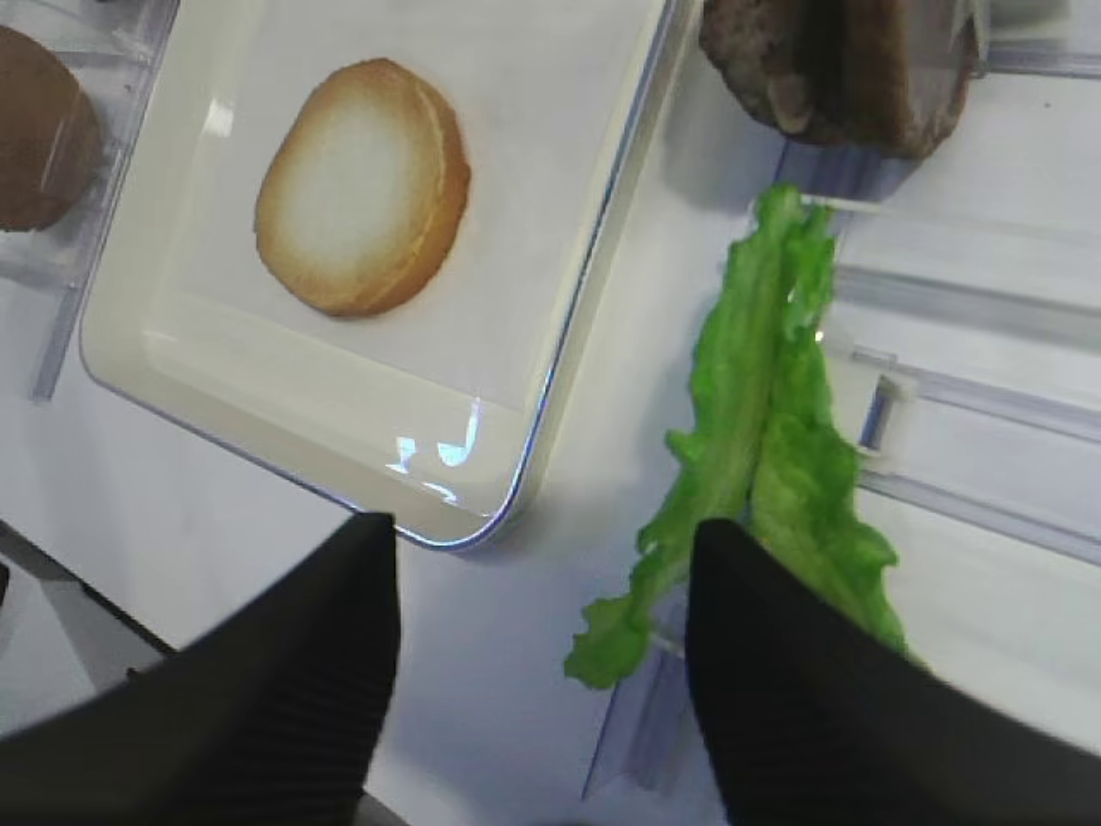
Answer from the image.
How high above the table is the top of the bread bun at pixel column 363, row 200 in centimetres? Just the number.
2

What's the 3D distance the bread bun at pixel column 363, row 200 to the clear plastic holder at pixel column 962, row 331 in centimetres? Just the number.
21

